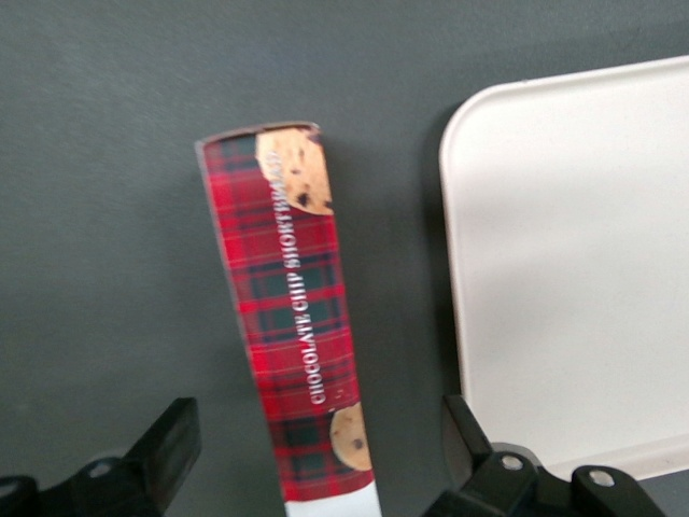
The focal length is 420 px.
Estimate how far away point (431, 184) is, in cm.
23.2
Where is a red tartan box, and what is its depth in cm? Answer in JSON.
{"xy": [291, 323], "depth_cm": 14.9}
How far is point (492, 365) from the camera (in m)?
0.260
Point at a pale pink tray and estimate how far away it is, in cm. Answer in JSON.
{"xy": [570, 269], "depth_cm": 25.2}
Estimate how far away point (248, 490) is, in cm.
26.3
